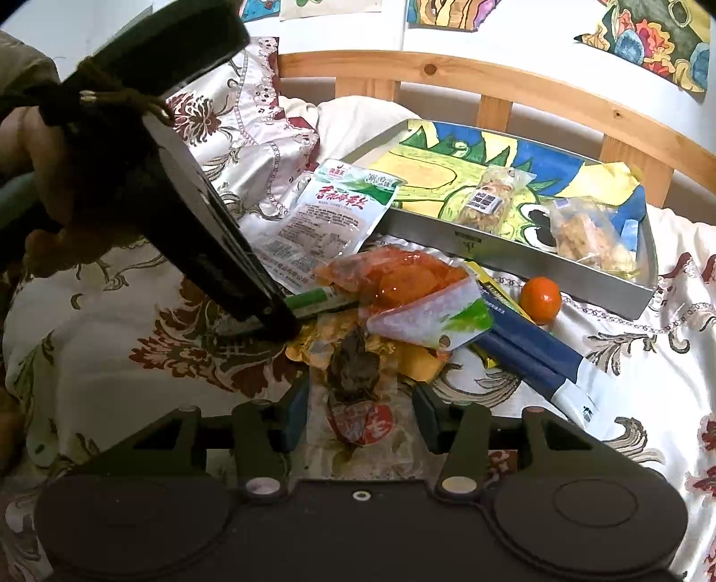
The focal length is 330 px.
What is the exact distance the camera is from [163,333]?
0.197 meters

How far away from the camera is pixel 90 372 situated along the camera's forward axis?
0.488 ft

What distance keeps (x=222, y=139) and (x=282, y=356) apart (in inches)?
14.99

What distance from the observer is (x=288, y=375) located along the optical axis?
19.0 cm

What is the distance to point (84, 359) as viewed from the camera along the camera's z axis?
15.5 centimetres

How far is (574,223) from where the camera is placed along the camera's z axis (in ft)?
0.809

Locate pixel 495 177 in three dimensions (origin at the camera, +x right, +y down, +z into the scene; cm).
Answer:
(13.8, -13.7, 30.9)

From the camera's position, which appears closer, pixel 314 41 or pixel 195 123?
pixel 195 123

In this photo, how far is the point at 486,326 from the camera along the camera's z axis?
19.0cm

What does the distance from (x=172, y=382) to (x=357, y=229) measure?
0.616ft

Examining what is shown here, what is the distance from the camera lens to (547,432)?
7.7cm

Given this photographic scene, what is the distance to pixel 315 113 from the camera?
446 millimetres

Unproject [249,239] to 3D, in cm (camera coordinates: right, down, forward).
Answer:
(-10.3, -6.4, 29.1)

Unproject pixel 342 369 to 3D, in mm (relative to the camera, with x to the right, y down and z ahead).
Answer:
(-9, 27, 148)

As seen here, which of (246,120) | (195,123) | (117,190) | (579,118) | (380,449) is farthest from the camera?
(246,120)

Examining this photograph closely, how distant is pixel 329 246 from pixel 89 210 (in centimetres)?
20.6

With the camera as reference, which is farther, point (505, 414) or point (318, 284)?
point (318, 284)

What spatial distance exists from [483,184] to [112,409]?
0.352m

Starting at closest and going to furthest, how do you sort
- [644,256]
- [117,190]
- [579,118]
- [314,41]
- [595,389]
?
[117,190], [595,389], [644,256], [579,118], [314,41]

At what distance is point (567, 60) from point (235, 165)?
1.646 ft

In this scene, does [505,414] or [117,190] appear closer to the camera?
[117,190]

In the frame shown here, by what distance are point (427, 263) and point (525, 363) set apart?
8.4 cm

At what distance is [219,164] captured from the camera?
33.1 cm
